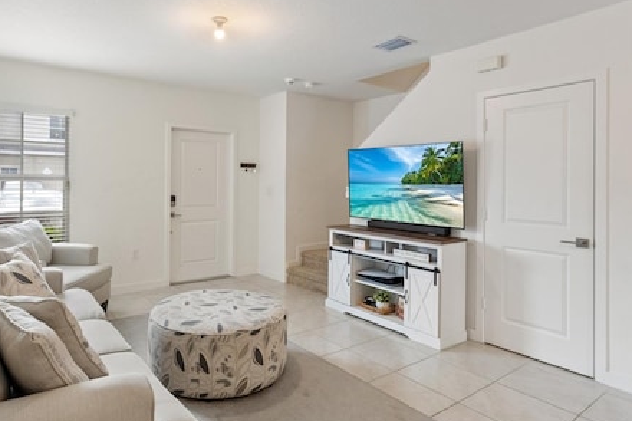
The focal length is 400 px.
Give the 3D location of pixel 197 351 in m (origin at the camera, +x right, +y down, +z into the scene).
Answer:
(-0.70, 0.81, 2.31)

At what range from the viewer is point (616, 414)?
263 centimetres

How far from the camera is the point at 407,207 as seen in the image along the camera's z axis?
12.7ft

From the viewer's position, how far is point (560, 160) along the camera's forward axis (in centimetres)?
313

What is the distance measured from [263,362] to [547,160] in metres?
2.48

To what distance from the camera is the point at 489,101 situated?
11.3 ft

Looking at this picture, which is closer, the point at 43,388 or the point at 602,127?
the point at 43,388

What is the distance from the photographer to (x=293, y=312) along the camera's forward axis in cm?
409

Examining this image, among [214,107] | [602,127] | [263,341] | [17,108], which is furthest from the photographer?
[214,107]

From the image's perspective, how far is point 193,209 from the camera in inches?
197

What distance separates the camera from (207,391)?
7.67ft

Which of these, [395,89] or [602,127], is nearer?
[602,127]

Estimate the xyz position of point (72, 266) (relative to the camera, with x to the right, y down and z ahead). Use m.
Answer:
(-2.25, 0.52, 3.46)

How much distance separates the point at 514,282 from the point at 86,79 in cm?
447

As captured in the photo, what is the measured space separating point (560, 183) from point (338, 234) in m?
2.00

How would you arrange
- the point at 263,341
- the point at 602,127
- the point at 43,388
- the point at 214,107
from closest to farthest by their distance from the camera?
the point at 43,388 < the point at 263,341 < the point at 602,127 < the point at 214,107

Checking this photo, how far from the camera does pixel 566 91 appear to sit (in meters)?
3.07

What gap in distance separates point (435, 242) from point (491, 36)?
1695mm

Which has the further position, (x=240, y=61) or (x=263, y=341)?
(x=240, y=61)

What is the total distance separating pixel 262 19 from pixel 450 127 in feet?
6.26

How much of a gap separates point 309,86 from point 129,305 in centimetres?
322

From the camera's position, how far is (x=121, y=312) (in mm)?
3764

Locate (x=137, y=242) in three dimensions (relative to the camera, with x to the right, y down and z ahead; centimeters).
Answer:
(-209, 37, 447)
